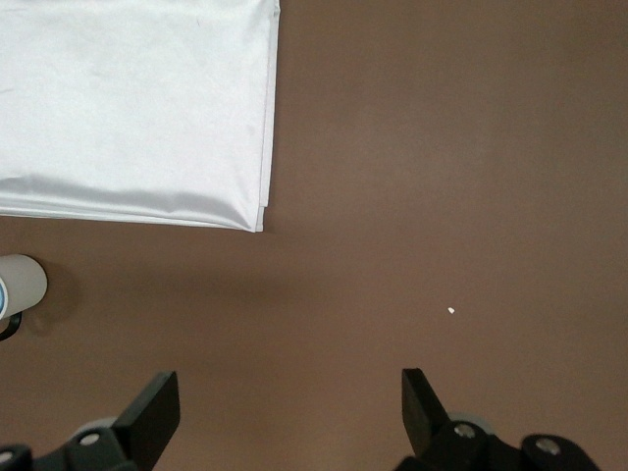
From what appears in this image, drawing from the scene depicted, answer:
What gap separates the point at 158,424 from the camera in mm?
130

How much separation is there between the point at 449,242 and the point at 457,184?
0.086m

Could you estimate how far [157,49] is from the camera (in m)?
0.543

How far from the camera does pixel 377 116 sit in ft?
1.799

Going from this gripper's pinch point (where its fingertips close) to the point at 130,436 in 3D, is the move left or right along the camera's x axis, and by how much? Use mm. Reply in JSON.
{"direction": "left", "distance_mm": 45}

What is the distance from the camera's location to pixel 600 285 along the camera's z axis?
568 mm

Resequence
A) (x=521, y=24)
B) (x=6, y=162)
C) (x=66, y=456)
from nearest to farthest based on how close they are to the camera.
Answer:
(x=66, y=456) → (x=521, y=24) → (x=6, y=162)

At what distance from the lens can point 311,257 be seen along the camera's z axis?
22.65 inches

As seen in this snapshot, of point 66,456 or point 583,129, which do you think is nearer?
point 66,456

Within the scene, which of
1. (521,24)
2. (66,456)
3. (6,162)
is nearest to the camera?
(66,456)

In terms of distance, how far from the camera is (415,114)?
1.793 feet

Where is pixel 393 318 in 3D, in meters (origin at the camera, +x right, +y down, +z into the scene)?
(0.119, 0.125, 0.583)

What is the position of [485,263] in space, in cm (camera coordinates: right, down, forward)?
(25.4, 4.0, 57.0)

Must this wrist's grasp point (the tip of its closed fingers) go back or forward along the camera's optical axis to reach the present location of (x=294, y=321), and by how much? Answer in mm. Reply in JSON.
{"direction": "forward", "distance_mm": 423}

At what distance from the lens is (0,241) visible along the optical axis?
1.918 ft

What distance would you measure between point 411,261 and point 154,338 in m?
0.418

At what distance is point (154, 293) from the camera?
58.8 cm

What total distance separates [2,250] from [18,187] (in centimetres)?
10.4

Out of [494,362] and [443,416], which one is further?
[494,362]

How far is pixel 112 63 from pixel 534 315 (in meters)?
0.733

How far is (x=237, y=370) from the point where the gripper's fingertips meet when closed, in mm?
474

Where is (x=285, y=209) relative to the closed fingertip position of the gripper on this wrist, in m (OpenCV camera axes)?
(-0.036, -0.101, 0.404)

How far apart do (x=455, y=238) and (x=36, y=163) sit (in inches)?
25.17

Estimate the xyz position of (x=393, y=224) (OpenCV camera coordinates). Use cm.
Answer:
(11.6, -1.9, 56.6)

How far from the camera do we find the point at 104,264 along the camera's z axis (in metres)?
0.585

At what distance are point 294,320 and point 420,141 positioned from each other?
32.7 cm

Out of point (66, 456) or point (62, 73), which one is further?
point (62, 73)
